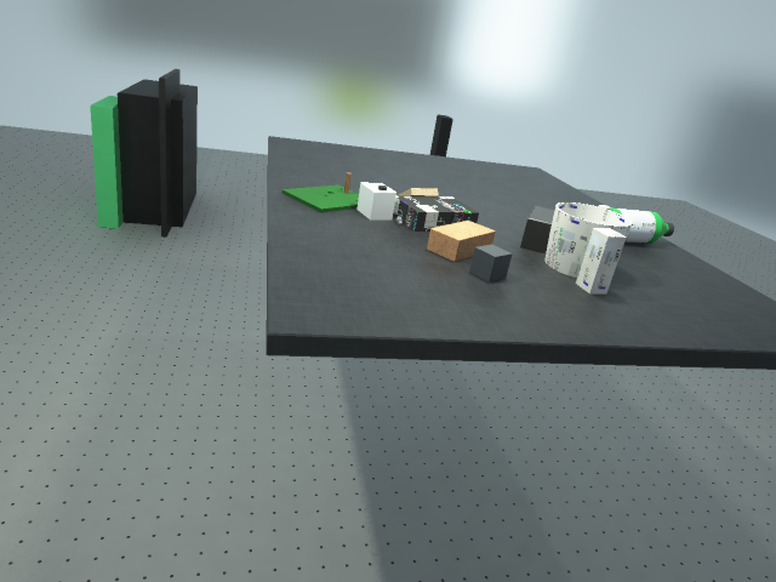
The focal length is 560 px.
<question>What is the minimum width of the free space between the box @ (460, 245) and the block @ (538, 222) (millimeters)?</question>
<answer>approximately 79 mm</answer>
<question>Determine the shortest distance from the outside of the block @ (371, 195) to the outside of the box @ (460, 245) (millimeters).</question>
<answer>approximately 139 mm</answer>
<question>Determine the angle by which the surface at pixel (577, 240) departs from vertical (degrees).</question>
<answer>approximately 4°</answer>
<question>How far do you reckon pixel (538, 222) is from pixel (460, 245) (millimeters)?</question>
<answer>approximately 195 mm</answer>
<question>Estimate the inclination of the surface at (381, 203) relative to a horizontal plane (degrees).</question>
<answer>approximately 90°</answer>
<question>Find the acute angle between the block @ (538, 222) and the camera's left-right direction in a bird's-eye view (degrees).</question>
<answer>approximately 69°</answer>
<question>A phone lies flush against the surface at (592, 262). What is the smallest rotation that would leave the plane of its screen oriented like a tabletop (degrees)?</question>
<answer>approximately 89°</answer>
